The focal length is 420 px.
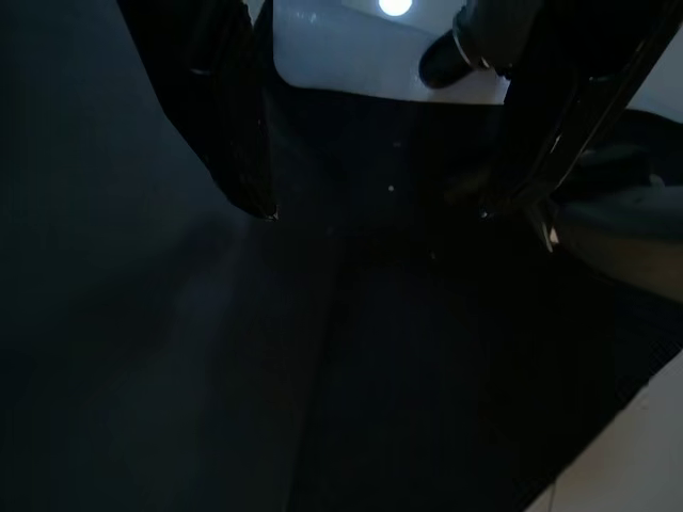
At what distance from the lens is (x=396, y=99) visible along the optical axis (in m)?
0.691

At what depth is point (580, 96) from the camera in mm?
67

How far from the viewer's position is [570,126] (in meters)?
0.072

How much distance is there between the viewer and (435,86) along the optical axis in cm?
67.1

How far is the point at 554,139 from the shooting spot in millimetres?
75

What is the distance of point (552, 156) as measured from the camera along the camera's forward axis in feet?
0.259

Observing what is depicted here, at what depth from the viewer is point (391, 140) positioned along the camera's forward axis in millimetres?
703

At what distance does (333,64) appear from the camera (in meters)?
0.674

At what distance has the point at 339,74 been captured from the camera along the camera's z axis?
2.227ft
